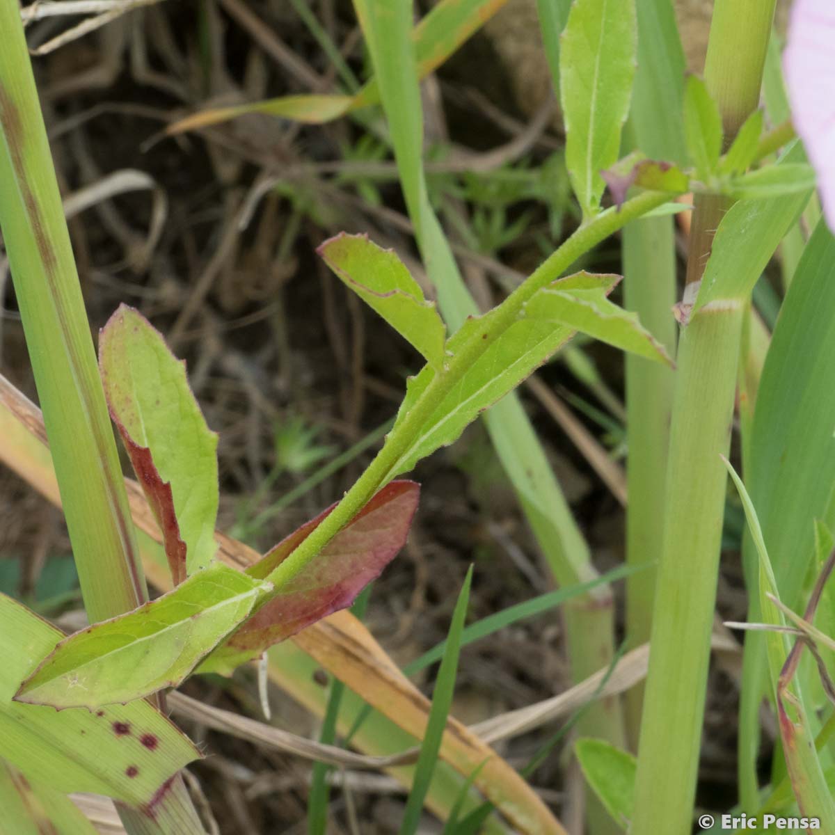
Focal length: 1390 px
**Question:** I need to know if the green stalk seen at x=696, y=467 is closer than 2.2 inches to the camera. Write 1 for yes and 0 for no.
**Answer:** 0

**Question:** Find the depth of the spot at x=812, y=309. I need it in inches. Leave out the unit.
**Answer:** 6.0

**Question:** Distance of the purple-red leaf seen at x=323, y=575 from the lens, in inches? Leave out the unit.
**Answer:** 5.5

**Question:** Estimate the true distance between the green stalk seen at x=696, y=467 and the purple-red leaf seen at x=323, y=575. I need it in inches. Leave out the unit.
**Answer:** 1.5

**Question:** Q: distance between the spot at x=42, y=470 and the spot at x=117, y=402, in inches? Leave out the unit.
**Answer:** 2.0

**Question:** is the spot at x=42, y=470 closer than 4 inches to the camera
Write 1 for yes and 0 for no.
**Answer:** 0

